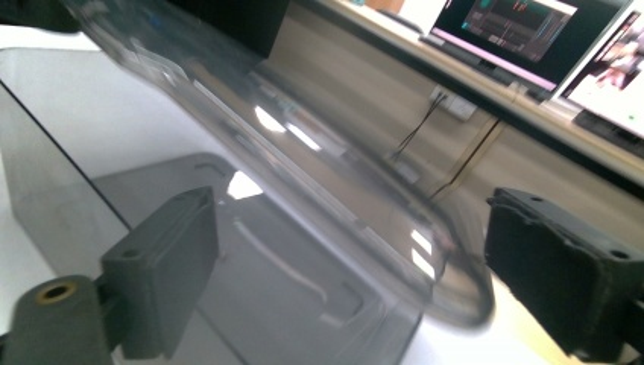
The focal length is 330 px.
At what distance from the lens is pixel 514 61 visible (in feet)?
4.647

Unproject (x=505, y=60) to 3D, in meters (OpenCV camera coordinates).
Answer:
(0.803, -0.532, 1.434)

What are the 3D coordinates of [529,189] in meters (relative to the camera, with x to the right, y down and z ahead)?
(0.787, 0.029, 1.241)

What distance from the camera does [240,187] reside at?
30.5cm

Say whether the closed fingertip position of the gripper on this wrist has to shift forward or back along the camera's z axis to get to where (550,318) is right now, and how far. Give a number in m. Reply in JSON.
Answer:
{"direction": "back", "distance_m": 0.041}

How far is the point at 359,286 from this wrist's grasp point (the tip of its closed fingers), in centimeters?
17.3

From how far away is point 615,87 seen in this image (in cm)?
124.4

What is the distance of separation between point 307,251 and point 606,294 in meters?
0.225

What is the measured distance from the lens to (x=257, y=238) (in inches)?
10.43

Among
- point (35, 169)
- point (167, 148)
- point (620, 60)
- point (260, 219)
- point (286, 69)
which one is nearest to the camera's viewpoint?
point (35, 169)

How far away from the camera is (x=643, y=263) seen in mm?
61

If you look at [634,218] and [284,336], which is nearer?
[284,336]

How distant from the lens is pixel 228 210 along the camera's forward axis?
0.277m

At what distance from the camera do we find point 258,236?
0.875 feet

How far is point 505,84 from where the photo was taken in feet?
4.433

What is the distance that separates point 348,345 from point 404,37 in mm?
1316

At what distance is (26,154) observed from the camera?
0.167m

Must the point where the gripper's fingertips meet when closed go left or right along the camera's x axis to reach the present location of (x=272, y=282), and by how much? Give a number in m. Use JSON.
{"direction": "left", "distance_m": 0.044}

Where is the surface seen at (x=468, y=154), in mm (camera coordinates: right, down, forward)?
(587, -109, 1313)

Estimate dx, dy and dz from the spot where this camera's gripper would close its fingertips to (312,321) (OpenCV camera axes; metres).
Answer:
(-0.015, 0.089, 0.112)

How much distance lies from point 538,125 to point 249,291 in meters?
0.911

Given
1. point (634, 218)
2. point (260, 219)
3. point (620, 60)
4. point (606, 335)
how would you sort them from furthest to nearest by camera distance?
point (620, 60)
point (634, 218)
point (260, 219)
point (606, 335)

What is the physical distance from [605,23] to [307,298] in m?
1.594

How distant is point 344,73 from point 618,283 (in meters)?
1.505

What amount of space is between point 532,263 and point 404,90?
1.366m

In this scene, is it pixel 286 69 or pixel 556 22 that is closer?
pixel 556 22
